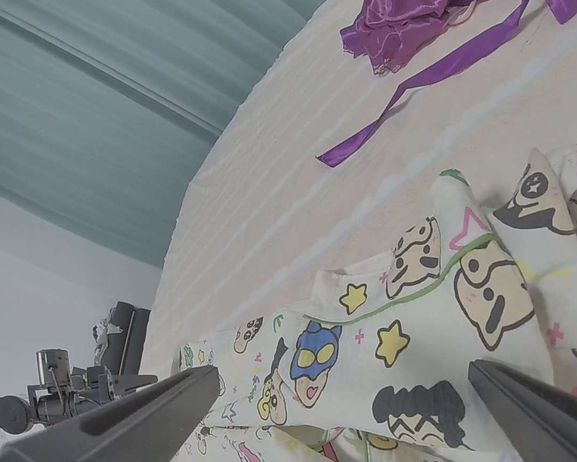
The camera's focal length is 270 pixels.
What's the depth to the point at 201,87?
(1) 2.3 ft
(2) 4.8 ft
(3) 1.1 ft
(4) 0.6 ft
2
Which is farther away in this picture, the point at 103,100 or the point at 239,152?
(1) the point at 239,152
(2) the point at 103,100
2
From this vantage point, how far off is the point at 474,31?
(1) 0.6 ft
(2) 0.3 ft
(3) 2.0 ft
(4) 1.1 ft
1
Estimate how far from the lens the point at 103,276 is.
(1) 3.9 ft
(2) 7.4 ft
2
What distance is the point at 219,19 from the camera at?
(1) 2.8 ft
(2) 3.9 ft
2
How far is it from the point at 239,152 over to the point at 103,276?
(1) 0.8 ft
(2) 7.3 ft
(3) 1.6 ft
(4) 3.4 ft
2
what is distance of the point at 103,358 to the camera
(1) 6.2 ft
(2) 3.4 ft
1
